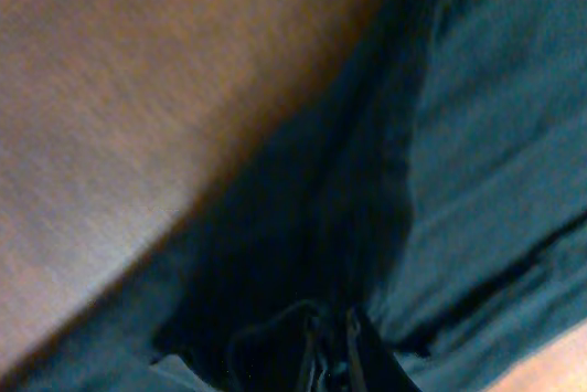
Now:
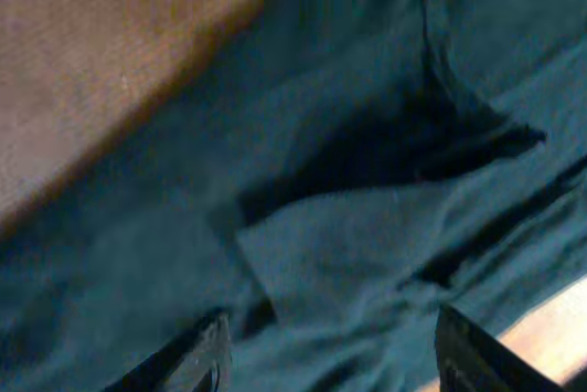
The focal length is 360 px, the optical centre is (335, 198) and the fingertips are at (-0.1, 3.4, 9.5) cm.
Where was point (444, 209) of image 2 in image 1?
[411, 297]
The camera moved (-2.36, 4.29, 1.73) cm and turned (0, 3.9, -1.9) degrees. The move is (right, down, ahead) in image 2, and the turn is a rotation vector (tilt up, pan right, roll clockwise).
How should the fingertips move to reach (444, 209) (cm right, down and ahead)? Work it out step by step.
Match in image 1: (411, 297)
Lens distortion: small
Without the rotation = (411, 297) rotated by (0, -3.9, 1.9) degrees = (382, 298)
Parallax in y = 298 - 209 = 89 px
Pixels from centre = 298 - 198 = 100 px
Depth = (focal length * move down - pixels from centre * move ahead) / parallax = (360 * 4.29 - 100 * 1.73) / 89 = (1544.4 - 173) / 89 = 1371.4 / 89 = 15.4 cm
Right of the camera = (x - centre x) * depth / focal length = (444 - 335) * 15.4 / 360 = 4.7 cm
Down from the camera = (y - centre y) * depth / focal length = (209 - 198) * 15.4 / 360 = 0.5 cm
Offset = (right, down, depth) - fingertips = (4.7, 0.5, 15.4) - (-0.1, 3.4, 9.5) = (4.8, -2.9, 5.9) cm
Would closing now pinch that exact spot? no
